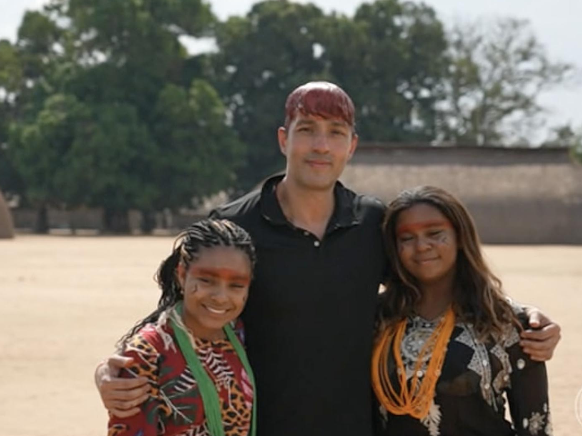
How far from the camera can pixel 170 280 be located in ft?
9.91

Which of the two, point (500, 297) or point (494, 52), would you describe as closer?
point (500, 297)

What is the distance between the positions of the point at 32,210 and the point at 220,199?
8719mm

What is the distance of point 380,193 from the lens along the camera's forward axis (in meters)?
36.1

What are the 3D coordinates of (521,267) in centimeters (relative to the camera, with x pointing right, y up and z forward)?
(433, -92, 2084)

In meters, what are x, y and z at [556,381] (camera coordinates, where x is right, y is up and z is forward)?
(1.83, -1.13, 7.67)

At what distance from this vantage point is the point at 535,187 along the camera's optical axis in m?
36.7

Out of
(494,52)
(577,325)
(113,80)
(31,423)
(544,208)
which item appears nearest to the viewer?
(31,423)

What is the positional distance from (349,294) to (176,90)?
40371mm

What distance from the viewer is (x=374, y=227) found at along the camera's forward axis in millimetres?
3089

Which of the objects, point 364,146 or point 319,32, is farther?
point 319,32

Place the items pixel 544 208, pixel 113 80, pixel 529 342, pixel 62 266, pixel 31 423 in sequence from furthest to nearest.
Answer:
pixel 113 80, pixel 544 208, pixel 62 266, pixel 31 423, pixel 529 342

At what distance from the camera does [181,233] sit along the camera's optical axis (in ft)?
10.2

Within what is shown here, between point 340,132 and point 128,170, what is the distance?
3979cm

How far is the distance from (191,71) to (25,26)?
8.11 m

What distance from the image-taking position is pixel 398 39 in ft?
166

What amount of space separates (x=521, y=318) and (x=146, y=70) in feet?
139

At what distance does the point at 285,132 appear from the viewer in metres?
3.18

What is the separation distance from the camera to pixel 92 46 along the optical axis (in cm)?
4535

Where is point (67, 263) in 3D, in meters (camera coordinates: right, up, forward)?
(-4.07, -0.83, 19.96)

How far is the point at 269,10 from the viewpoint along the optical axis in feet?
165

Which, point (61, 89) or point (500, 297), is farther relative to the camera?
point (61, 89)

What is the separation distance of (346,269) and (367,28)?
48372 mm
